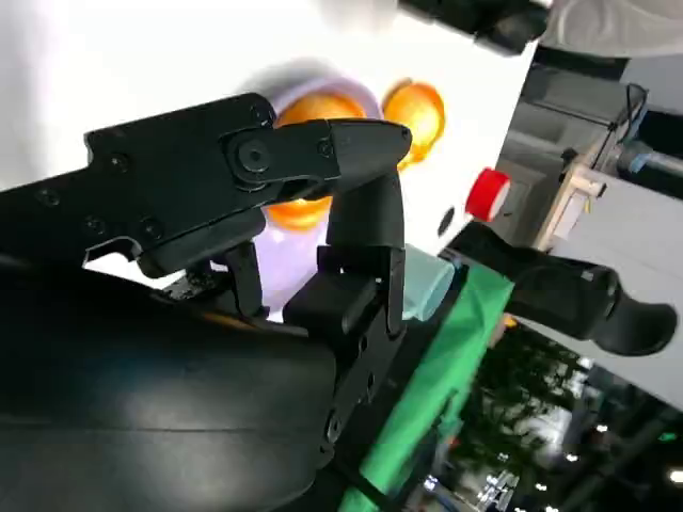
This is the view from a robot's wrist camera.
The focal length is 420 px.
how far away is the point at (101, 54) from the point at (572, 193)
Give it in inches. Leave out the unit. 83.2
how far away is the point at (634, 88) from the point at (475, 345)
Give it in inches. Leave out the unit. 72.0
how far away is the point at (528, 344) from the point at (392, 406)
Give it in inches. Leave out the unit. 158.0
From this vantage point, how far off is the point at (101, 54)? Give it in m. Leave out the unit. 0.184
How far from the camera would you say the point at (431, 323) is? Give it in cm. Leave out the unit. 109.5
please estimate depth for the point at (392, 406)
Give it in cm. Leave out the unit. 92.7
